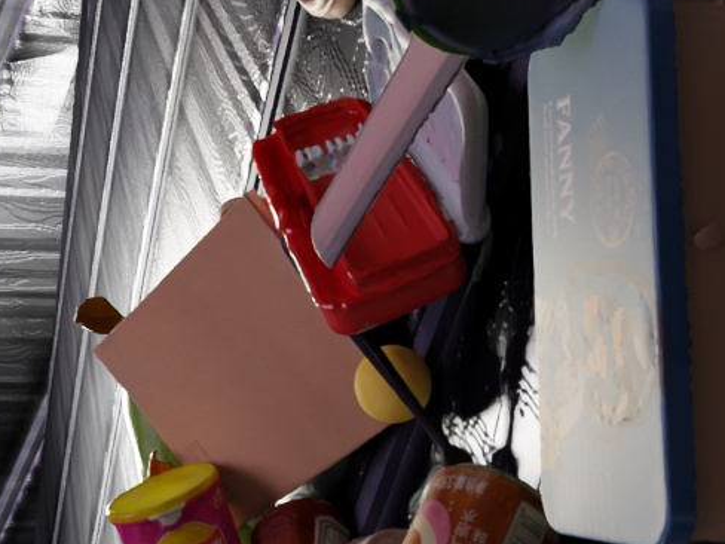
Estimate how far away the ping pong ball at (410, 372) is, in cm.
70.7
